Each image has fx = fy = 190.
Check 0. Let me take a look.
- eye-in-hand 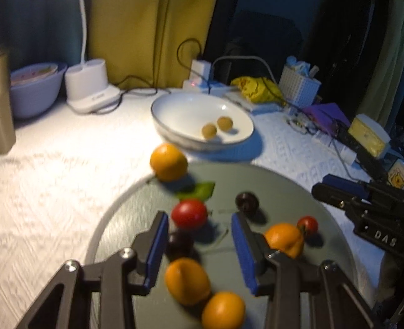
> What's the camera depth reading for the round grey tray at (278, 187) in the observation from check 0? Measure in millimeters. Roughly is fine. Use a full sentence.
Measured from the camera, the round grey tray at (278, 187) in the observation from check 0 is 258 mm away.
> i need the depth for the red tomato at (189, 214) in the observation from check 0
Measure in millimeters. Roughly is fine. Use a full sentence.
The red tomato at (189, 214) in the observation from check 0 sits 169 mm from the camera.
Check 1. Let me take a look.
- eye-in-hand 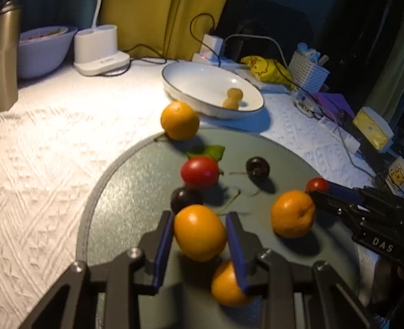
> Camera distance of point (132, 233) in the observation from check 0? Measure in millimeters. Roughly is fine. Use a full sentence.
The distance between the lens and point (132, 233) in the observation from check 0 is 165 mm.
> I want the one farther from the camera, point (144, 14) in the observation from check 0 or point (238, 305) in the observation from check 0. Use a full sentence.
For point (144, 14) in the observation from check 0 versus point (238, 305) in the observation from check 0, the deeper object is point (144, 14) in the observation from check 0.
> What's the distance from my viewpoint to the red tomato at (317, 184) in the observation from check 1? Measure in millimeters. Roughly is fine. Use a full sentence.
The distance between the camera and the red tomato at (317, 184) in the observation from check 1 comes out to 180 mm.
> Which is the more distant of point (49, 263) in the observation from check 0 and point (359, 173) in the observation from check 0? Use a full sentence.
Of point (49, 263) in the observation from check 0 and point (359, 173) in the observation from check 0, the one sitting further away is point (359, 173) in the observation from check 0.
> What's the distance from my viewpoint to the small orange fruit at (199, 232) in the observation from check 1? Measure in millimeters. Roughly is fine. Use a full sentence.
The z-distance from the camera to the small orange fruit at (199, 232) in the observation from check 1 is 105 mm.
